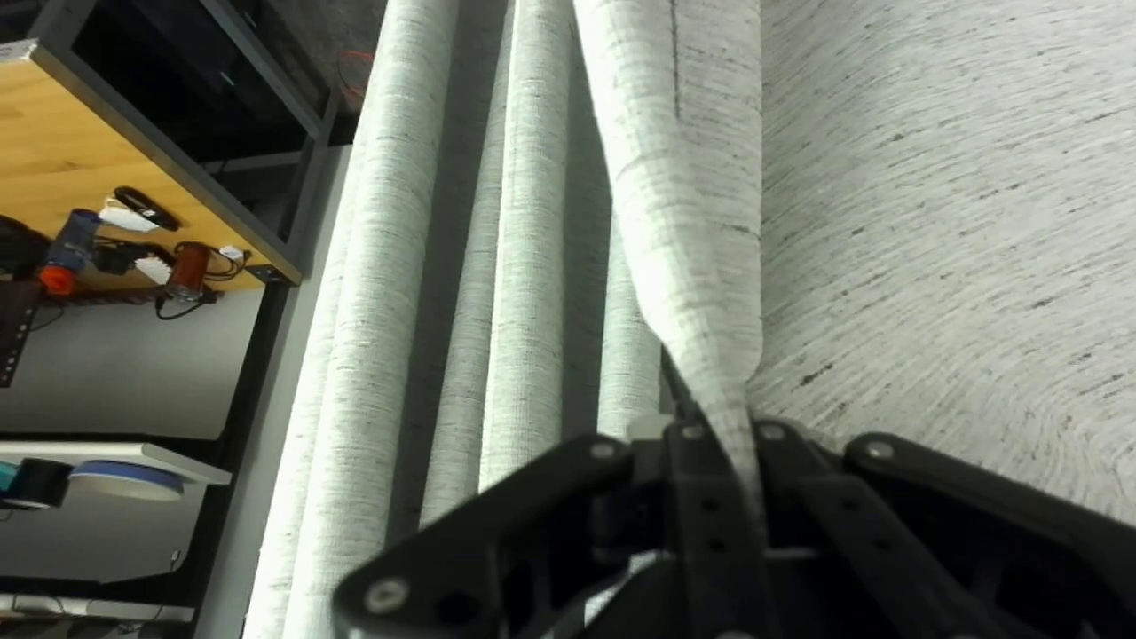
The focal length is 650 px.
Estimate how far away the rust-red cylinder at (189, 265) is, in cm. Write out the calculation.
True size ≈ 14.7 cm
Edges: (182, 298), (195, 243)
Size in the image = √((195 - 182)² + (298 - 243)²) = 57 px
Distance from the camera = focal length · true size / size in the image = 650 · 14.7 / 57 = 167.6 cm
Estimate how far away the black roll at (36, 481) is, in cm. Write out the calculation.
True size ≈ 10.8 cm
Edges: (34, 510), (38, 458)
Size in the image = √((38 - 34)² + (510 - 458)²) = 52 px
Distance from the camera = focal length · true size / size in the image = 650 · 10.8 / 52 = 135.0 cm
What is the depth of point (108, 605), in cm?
128.1
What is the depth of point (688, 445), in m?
0.12
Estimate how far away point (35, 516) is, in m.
1.47
